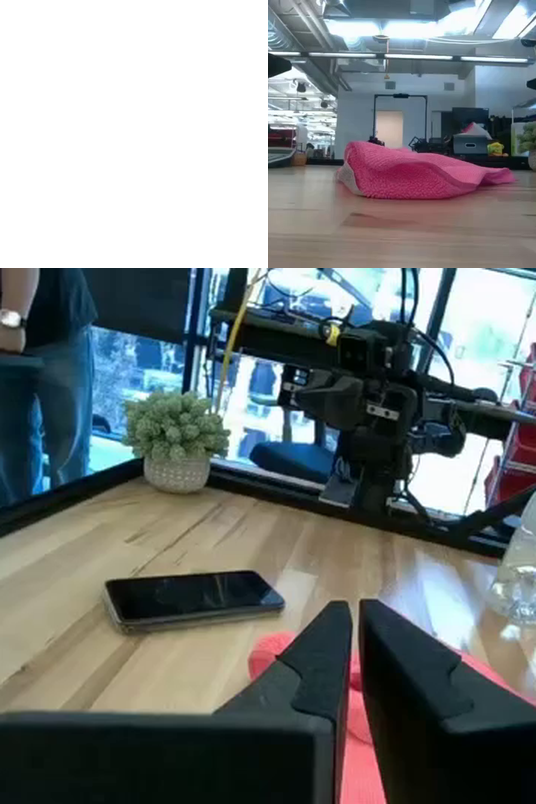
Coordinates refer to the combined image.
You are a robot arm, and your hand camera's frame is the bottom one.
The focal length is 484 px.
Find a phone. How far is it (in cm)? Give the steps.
Pixel: (192, 597)
Edge pixels: (109, 606), (278, 595)
Span in the image = sqrt((278 - 109)^2 + (606 - 595)^2) = 169 px
True span ≈ 15.3 cm
Distance = focal length * true span / span in the image = 484 * 15.3 / 169 = 43.8 cm
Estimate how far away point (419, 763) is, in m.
0.063
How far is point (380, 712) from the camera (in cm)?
8.9
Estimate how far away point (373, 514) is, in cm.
76.3
